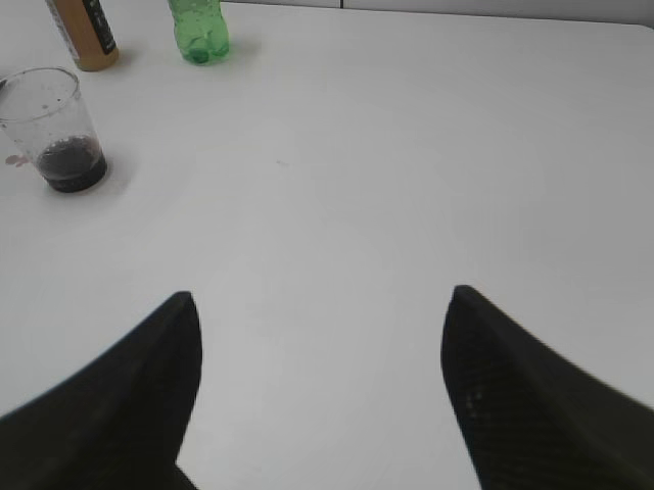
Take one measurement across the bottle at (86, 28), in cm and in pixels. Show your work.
Real span ≈ 4.8 cm
Edges: (64, 39), (105, 20)
Span in the image = √((105 - 64)² + (39 - 20)²) = 45 px
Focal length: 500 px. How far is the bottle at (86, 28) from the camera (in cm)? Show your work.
Distance = focal length × real span / span in the image = 500 × 4.8 / 45 = 53.3 cm
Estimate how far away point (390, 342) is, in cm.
35.7
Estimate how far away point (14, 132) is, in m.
0.384
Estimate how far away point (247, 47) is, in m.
0.601
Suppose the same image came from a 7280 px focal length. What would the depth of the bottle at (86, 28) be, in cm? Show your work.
Distance = focal length × real span / span in the image = 7280 × 4.8 / 45 = 776.5 cm
